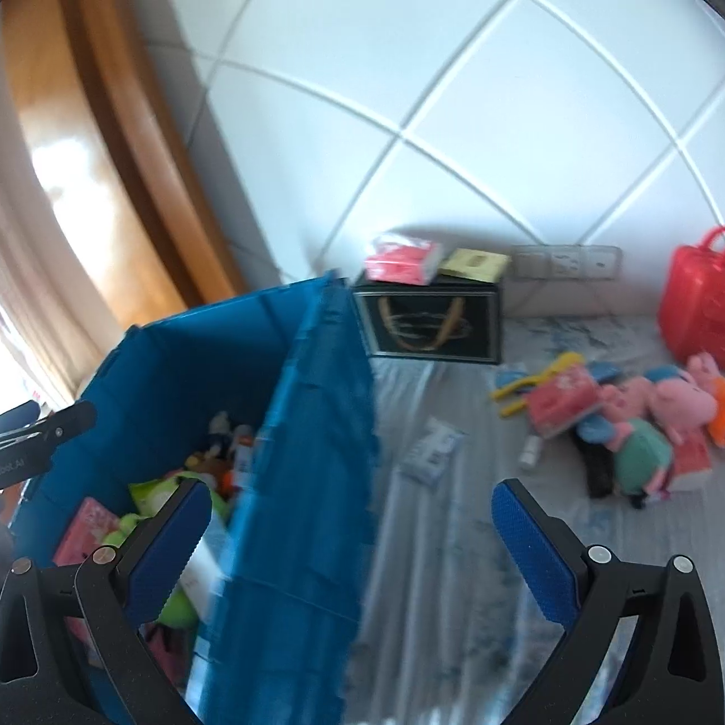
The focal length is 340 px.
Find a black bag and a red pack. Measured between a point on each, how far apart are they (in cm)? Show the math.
Black bag: pixel (429, 324), depth ≈ 63.5 cm
Red pack: pixel (404, 262), depth ≈ 56.1 cm
Difference across the image ≈ 11.1 cm
Depth difference = 63.5 - 56.1 = 7.4 cm
Distance = sqrt(difference across the image^2 + depth difference^2) = sqrt(11.1^2 + 7.4^2) = 13.3 cm
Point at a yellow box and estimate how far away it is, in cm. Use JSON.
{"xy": [476, 265], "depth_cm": 56.9}
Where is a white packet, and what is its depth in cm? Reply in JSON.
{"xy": [434, 449], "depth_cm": 53.1}
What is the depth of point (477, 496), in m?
0.470
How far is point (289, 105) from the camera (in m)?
0.504
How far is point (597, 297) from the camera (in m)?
0.631
